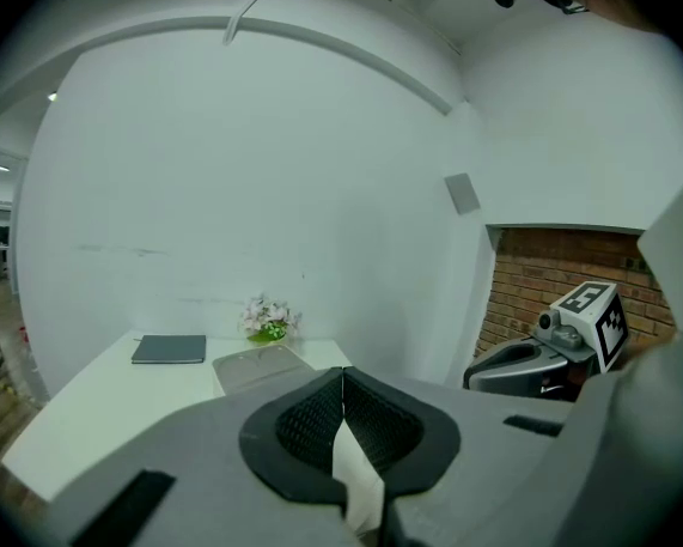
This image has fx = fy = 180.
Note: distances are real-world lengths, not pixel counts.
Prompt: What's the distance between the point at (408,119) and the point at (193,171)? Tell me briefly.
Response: Around 39.6 inches, point to point.

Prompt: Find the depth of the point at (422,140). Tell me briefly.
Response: About 31.5 inches.

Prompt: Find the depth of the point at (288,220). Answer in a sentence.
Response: It's roughly 24.1 inches from the lens.

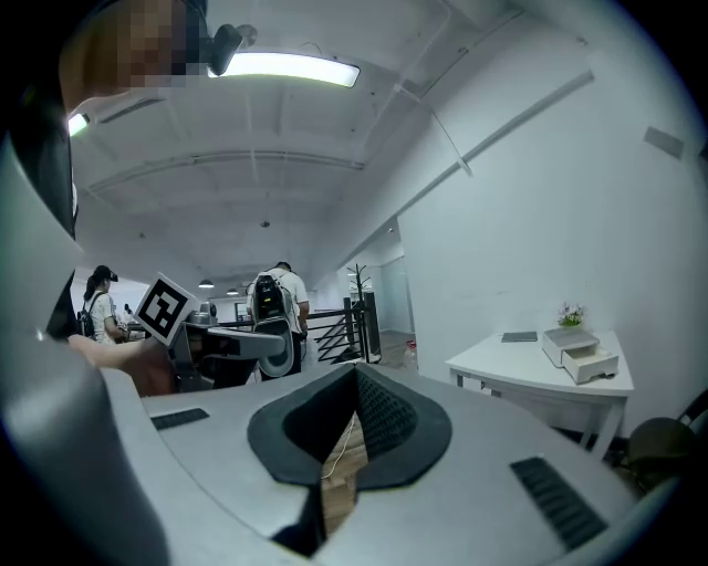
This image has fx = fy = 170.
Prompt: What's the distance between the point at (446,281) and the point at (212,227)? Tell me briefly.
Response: Around 210.9 inches, point to point.

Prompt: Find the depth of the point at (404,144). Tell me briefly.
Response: About 64.5 inches.

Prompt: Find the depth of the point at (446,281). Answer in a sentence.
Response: It's roughly 56.3 inches from the lens.

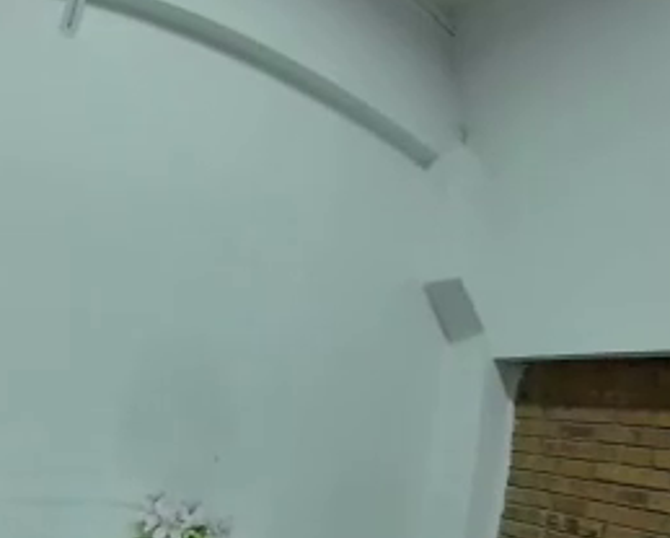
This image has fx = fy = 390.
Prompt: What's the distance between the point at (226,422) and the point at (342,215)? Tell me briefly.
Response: Around 27.9 inches, point to point.

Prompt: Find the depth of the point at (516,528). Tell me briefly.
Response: About 46.1 inches.

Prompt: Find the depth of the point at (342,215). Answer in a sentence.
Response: It's roughly 48.9 inches from the lens.

